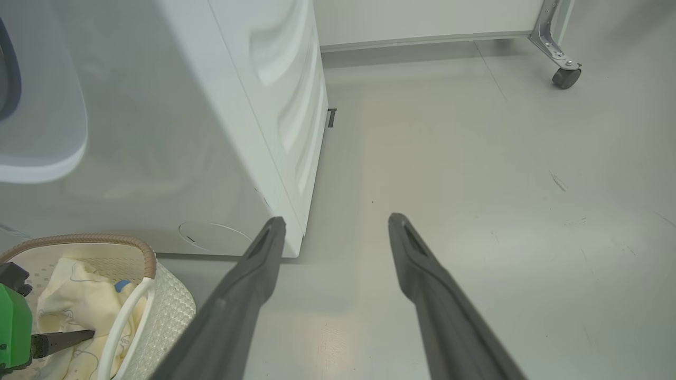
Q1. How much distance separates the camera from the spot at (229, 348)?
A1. 7 cm

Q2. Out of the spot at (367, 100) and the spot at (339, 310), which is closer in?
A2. the spot at (339, 310)

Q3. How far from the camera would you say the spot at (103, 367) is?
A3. 22 cm

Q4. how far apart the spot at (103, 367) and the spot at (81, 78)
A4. 24 cm

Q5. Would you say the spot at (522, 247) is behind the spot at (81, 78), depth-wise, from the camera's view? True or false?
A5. true

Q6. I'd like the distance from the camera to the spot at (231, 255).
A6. 44 cm

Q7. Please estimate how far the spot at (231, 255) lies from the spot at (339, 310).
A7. 20 cm

